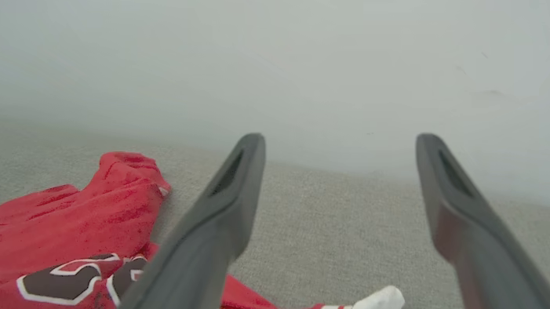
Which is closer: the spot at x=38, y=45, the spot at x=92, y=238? the spot at x=92, y=238
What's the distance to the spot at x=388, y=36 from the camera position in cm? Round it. 49 cm
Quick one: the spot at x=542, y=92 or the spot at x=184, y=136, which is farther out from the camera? the spot at x=184, y=136
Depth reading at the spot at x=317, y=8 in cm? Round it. 50 cm
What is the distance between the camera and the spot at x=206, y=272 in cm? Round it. 8 cm
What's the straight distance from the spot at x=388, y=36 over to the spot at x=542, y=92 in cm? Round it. 22 cm
